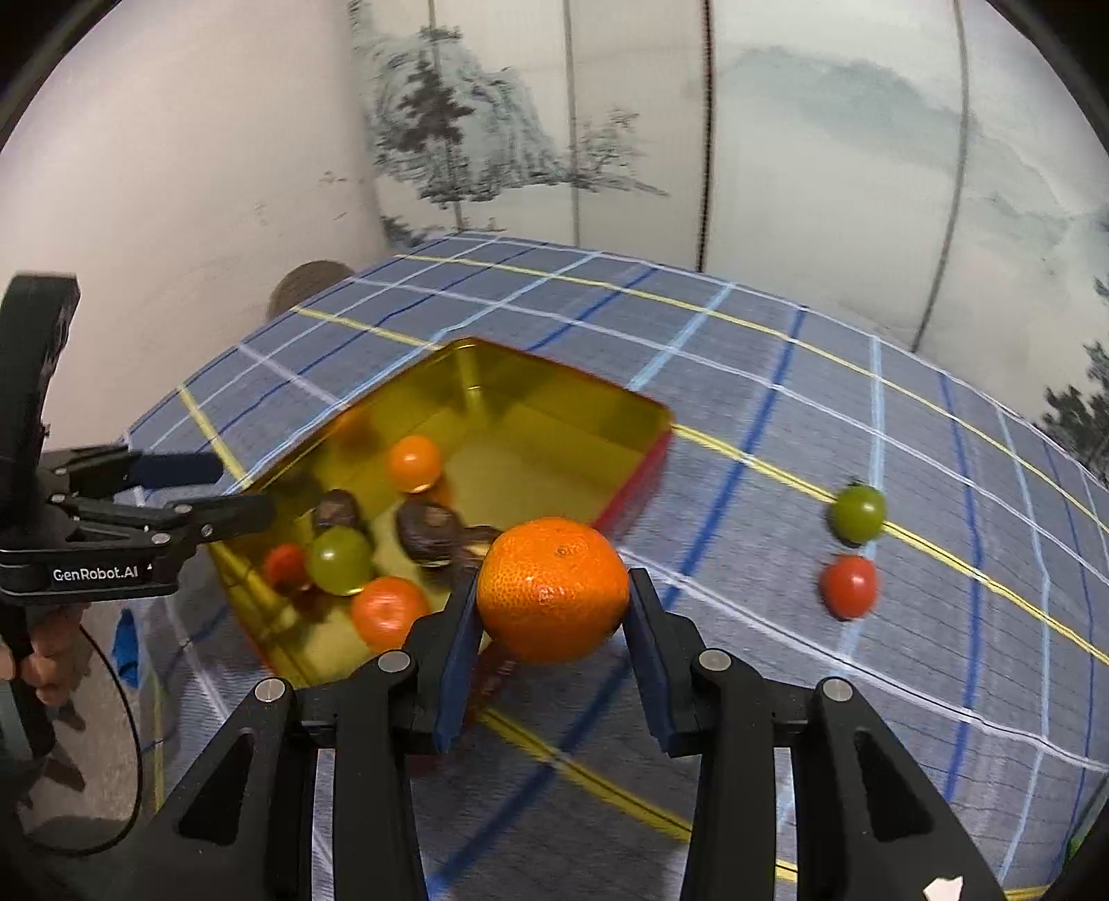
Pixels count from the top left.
(1) The mandarin at <552, 580> width? In millimetres, please.
Solution: around 38 mm
(2) If you stretched a string from the red tomato at <849, 583> straight to the mandarin at <552, 580>, how long would it be? In millimetres, please.
Solution: around 171 mm
(3) Depth estimate for the mandarin at <552, 580>, please. In millimetres, please.
Solution: around 98 mm
(4) Which sits closer to the camera, the green tomato at <857, 518> or the red tomato at <849, 583>, in this frame?
Solution: the red tomato
